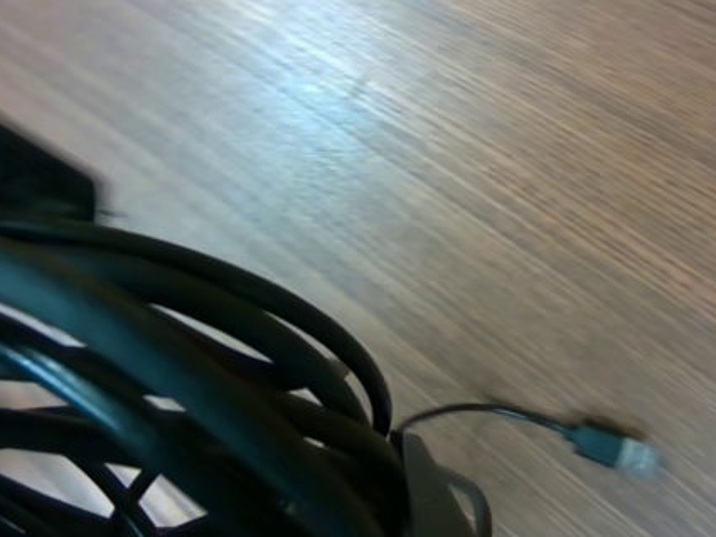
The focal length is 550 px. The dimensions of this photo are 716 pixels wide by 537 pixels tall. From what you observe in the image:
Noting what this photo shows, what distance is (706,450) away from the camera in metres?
0.21

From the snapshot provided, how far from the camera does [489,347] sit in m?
0.24

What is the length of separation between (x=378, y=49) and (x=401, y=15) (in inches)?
0.76

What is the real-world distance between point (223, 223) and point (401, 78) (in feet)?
0.38

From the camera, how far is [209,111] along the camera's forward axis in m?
0.29

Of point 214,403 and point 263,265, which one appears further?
point 263,265

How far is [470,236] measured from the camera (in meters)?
0.24

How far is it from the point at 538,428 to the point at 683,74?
6.25 inches

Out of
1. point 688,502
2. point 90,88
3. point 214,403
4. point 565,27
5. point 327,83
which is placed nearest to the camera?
point 214,403

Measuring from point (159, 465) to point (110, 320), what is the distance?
0.059 ft

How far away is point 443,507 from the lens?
0.07m

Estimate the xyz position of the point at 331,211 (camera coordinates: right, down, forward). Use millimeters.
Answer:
(-13, -28, 265)

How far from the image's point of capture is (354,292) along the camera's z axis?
259 mm

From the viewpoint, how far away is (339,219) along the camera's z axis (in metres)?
0.26

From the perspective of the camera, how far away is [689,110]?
216 millimetres

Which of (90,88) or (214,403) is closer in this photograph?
(214,403)

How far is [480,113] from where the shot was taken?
0.24m

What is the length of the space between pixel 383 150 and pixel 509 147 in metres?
0.06

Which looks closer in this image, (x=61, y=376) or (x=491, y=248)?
(x=61, y=376)

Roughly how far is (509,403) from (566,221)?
0.268 ft

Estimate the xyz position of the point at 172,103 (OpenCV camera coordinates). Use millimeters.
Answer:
(-100, -90, 298)

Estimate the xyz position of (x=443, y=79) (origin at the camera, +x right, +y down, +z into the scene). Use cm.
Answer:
(4.0, -8.7, 25.0)

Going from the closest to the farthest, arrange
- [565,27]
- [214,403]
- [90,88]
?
[214,403], [565,27], [90,88]
